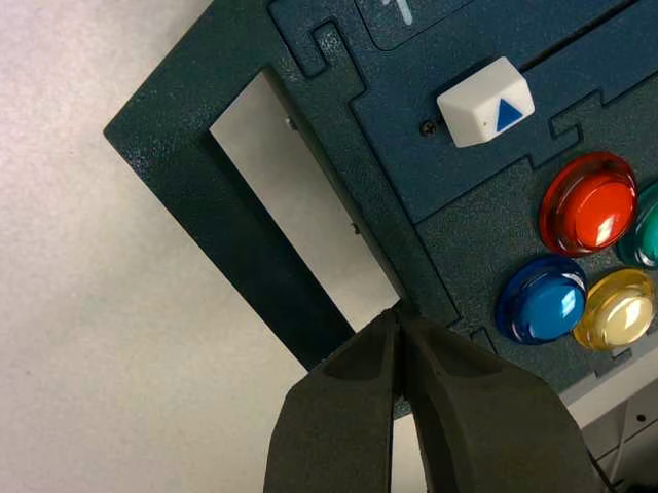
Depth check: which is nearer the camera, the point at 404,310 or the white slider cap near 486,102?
the white slider cap near 486,102
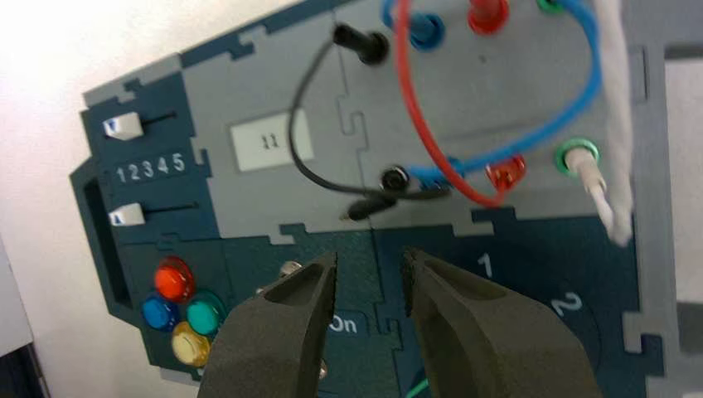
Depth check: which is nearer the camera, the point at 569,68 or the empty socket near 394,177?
the point at 569,68
